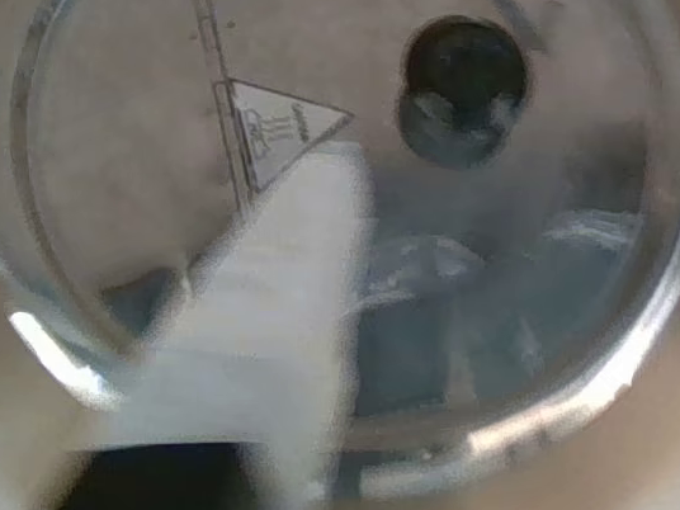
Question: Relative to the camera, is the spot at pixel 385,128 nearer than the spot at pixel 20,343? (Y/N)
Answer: N.

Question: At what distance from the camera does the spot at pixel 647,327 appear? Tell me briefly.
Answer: I'd say 28.2 cm.

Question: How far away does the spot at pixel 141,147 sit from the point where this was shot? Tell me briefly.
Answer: Somewhere near 28.4 cm.

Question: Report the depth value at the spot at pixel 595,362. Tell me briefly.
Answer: 27.7 cm from the camera.

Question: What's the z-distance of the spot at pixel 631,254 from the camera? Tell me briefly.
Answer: 29.0 cm or so.

